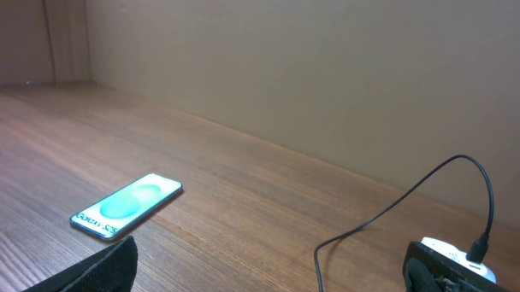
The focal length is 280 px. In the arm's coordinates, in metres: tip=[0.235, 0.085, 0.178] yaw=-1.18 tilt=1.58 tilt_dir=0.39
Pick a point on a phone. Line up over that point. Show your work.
Phone: pixel (109, 217)
Spot straight below the gripper: below the image
Offset right in the image ≈ -0.180 m
Offset up in the image ≈ 0.216 m
Image right, in the arm's axes = (cos(yaw), sin(yaw)) = (cos(-1.18), sin(-1.18)) = (0.381, -0.925)
Image up, in the arm's axes = (-sin(yaw), cos(yaw)) = (0.925, 0.381)
Move = offset right · image right + offset up · image up = -0.180 · (0.381, -0.925) + 0.216 · (0.925, 0.381) = (0.131, 0.249) m
Goal = tip + move = (0.235, 0.085) + (0.131, 0.249) = (0.366, 0.334) m
Distance to move = √(0.131² + 0.249²) = 0.281 m
Already lined up (within 0.02 m)? 0.281 ≥ 0.02, so no
